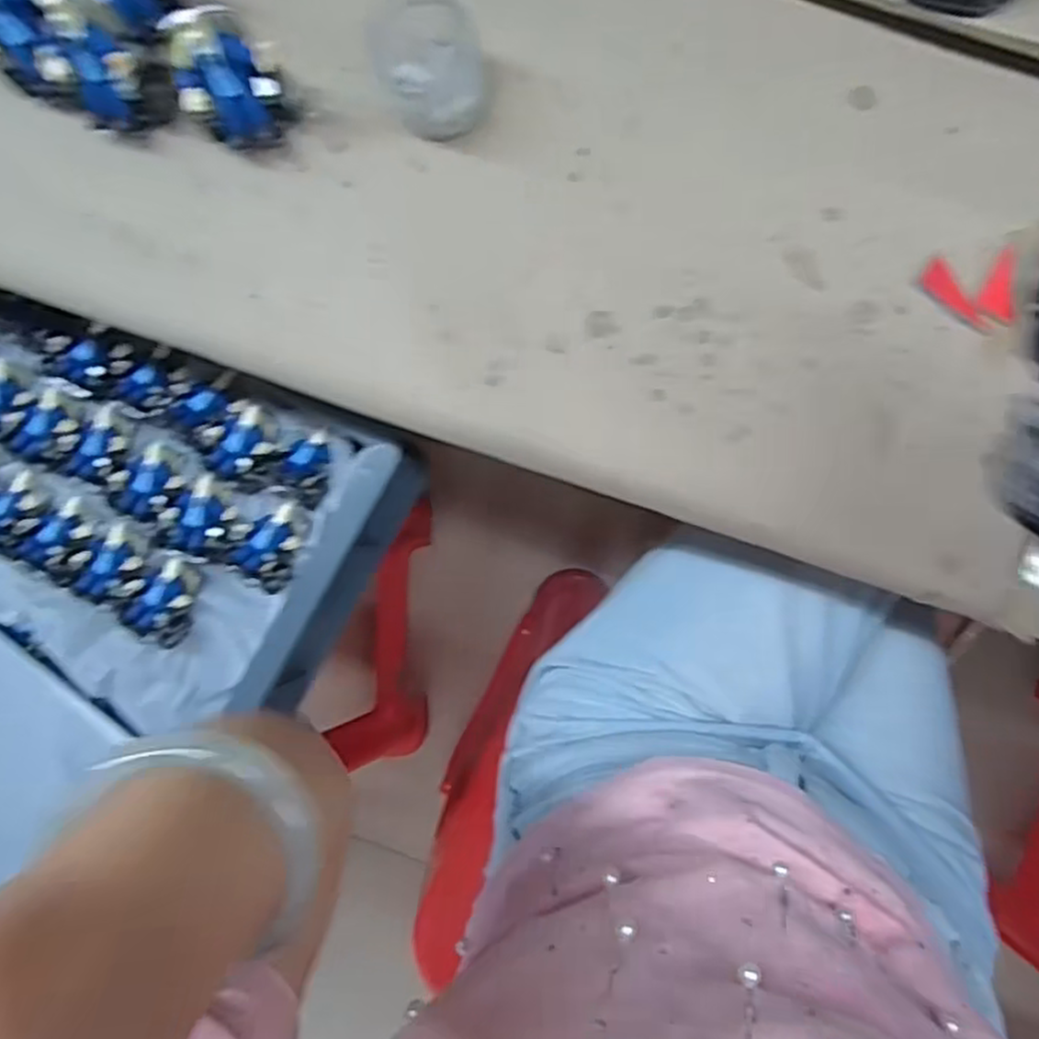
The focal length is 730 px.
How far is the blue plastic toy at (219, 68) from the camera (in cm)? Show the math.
Edges: (168, 14), (279, 145)
Actual span ≈ 8.6 cm
Span in the image = √((279 - 168)² + (145 - 14)²) = 172 px
Depth = focal length × actual span / span in the image = 730 × 8.6 / 172 = 36.5 cm
